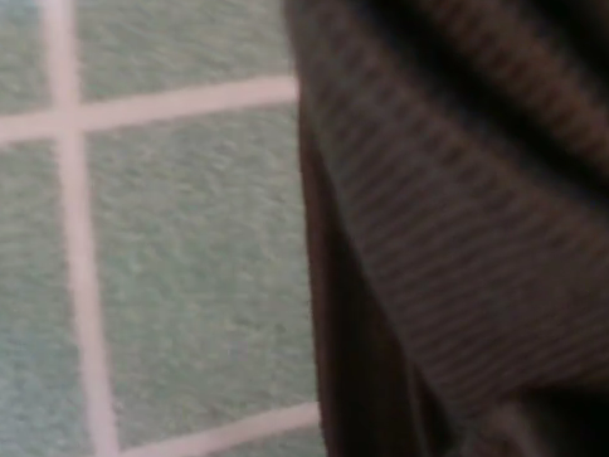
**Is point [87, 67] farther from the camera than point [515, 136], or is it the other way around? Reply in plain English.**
Of the pair point [87, 67] and point [515, 136], the one farther out is point [87, 67].

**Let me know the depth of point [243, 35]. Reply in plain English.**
The distance between the lens and point [243, 35] is 117 mm.

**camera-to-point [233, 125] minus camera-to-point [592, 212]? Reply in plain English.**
The additional distance from the camera to point [233, 125], beyond point [592, 212], is 42 mm.

